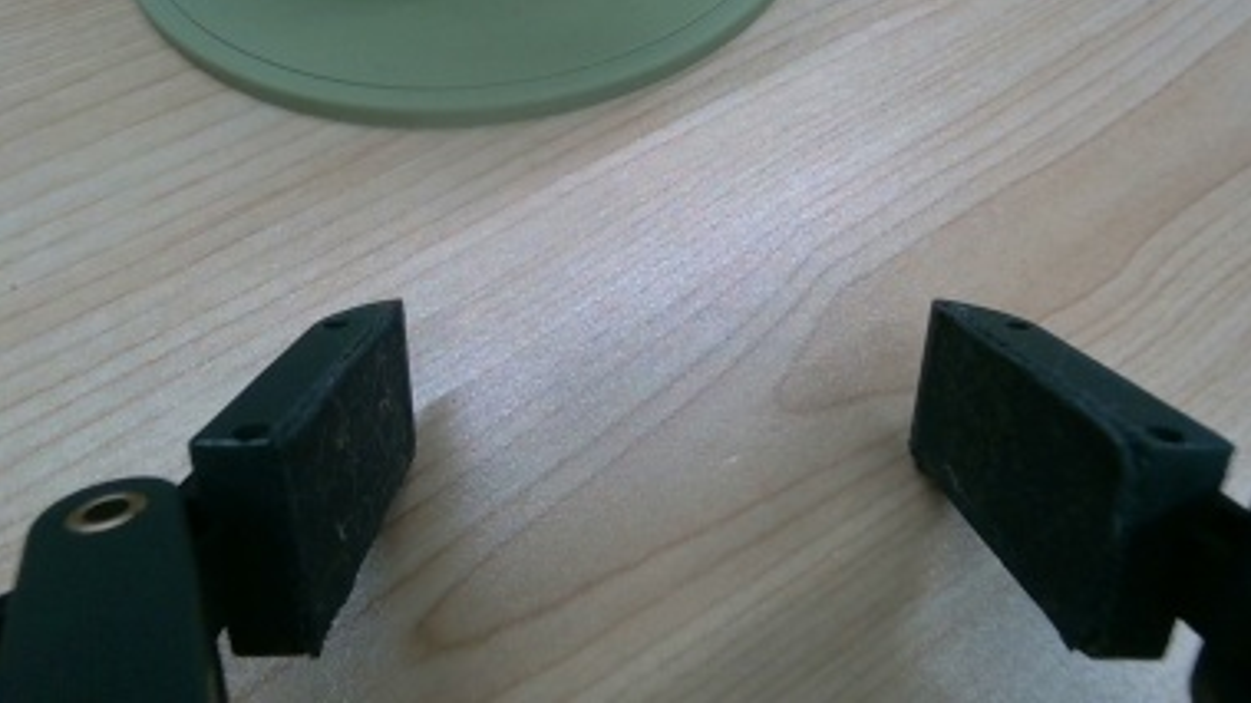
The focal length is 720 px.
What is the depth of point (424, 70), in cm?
13.4
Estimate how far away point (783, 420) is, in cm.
10.4
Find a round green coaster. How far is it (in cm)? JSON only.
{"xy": [371, 21], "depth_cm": 14.1}
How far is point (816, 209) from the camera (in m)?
0.123
